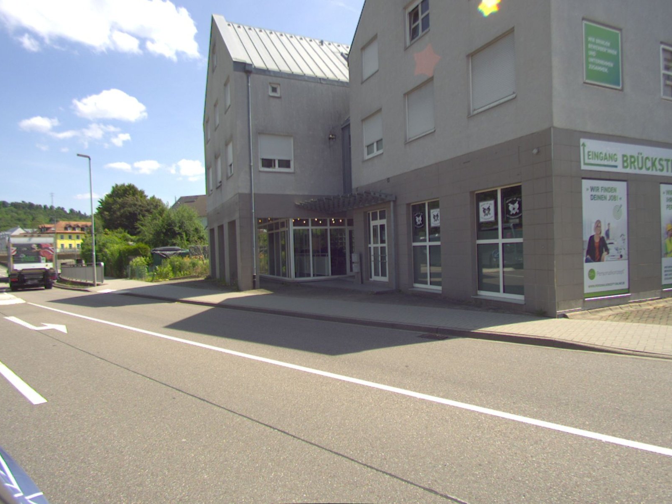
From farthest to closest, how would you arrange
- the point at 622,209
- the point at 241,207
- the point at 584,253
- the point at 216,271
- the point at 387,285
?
the point at 216,271 > the point at 241,207 > the point at 387,285 > the point at 622,209 > the point at 584,253

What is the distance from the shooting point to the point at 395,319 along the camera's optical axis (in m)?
8.92

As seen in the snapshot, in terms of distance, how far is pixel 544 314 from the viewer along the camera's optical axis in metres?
8.55

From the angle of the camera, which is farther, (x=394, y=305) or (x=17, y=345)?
(x=394, y=305)

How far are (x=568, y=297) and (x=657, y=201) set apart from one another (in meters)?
3.61

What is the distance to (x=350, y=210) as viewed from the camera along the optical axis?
15786 millimetres

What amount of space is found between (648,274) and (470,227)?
13.0ft

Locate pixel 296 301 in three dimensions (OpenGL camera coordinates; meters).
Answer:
(-1.22, -1.47, -12.82)

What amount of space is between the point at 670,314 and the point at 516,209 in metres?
3.46

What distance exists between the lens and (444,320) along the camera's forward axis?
853cm

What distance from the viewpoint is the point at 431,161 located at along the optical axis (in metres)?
11.7

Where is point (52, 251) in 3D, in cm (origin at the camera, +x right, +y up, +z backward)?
(-1953, 1, -2872)

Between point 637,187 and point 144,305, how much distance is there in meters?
14.9

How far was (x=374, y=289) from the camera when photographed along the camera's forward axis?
14250 mm

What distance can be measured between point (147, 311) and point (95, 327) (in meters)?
3.41

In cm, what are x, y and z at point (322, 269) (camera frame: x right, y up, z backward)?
(-59, -75, -1840)

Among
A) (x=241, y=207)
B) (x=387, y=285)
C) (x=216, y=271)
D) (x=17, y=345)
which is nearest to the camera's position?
(x=17, y=345)

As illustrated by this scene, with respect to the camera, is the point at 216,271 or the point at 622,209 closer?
the point at 622,209

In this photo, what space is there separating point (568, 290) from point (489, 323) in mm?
1803

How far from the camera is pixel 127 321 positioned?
35.6ft

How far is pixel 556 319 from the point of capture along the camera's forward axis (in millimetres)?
8304

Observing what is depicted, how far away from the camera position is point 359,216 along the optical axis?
51.2 ft

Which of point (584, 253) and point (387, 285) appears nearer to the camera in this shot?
point (584, 253)
